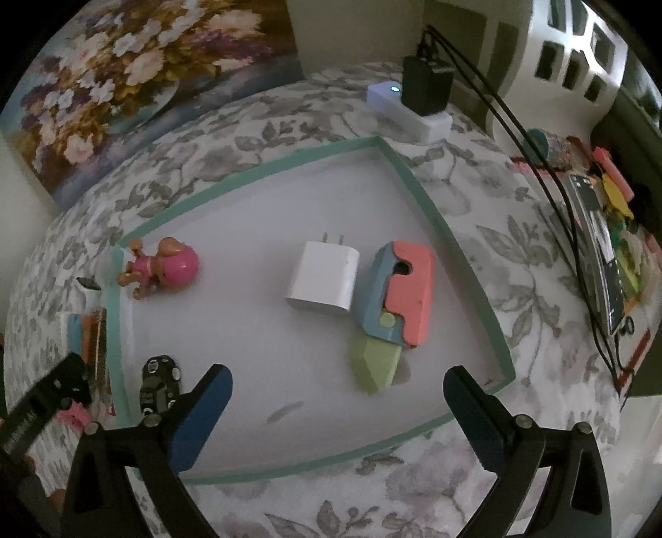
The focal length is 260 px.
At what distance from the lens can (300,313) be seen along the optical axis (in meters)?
0.18

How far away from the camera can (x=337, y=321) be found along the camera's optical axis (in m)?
0.17

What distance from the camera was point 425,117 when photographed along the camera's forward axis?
0.712 feet

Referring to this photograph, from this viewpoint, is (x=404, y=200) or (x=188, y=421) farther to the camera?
(x=404, y=200)

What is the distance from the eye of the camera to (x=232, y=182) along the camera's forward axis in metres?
0.20

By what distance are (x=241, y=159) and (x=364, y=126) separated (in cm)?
14.7

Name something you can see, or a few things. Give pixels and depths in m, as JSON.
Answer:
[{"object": "white charger", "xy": [325, 275], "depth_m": 0.158}, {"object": "black plug", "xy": [414, 104], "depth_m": 0.211}, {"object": "toy knife", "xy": [397, 306], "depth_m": 0.154}, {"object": "black toy car", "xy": [159, 383], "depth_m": 0.144}]

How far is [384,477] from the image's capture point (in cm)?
13.6

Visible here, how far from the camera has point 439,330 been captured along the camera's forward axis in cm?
16.6

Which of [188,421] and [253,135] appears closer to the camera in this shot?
[188,421]

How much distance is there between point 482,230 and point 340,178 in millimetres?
137

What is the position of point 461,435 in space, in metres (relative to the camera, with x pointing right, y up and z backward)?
(0.087, -0.101, -0.140)

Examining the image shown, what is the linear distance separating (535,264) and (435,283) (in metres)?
0.11

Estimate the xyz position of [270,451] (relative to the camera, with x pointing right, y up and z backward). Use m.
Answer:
(-0.045, -0.110, -0.147)

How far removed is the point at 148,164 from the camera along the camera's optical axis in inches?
10.92

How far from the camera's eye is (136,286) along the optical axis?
200mm

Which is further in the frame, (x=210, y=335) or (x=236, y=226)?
(x=236, y=226)

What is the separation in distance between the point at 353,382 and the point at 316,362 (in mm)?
28
